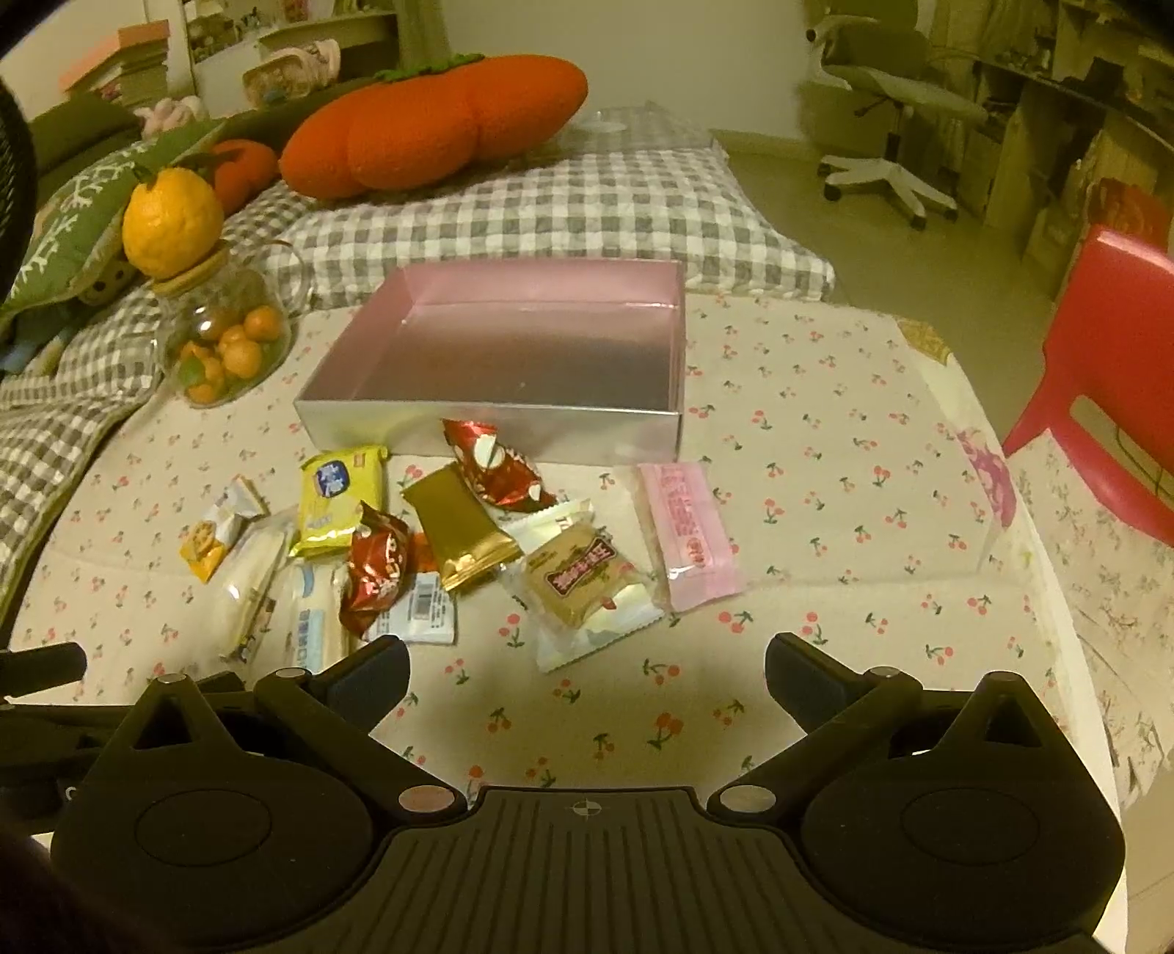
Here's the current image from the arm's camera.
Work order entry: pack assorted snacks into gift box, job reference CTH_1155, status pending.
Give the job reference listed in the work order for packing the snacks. CTH_1155
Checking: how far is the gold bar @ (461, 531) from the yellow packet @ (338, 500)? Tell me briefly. Close to 0.089 meters.
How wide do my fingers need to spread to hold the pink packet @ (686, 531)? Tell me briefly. Maybe 0.034 meters.
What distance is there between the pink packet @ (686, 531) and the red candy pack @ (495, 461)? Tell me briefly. Just about 0.105 meters.
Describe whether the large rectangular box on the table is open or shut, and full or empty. Open and empty
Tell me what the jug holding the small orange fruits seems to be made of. It seems to be made of clear glass.
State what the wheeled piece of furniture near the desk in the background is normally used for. Sitting on
